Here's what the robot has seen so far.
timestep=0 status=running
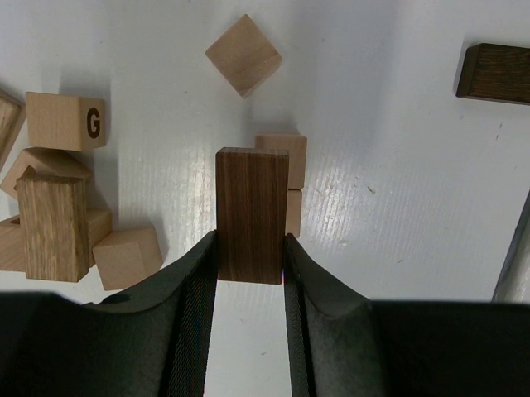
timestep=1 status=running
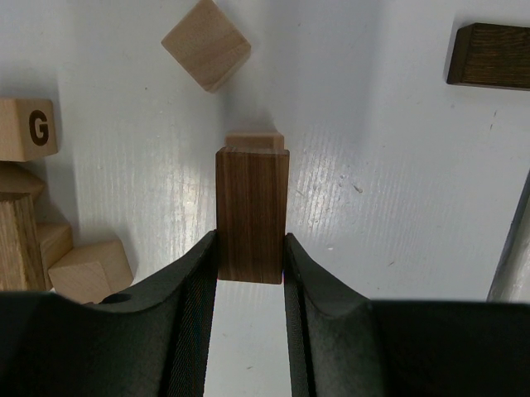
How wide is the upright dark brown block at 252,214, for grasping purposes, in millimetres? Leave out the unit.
29
